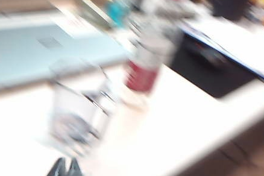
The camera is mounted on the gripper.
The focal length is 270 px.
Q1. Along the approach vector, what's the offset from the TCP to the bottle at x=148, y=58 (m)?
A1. 0.324 meters

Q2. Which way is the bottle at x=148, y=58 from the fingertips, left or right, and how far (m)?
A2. Right 0.095 meters

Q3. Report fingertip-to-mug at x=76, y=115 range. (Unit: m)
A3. 0.274 meters

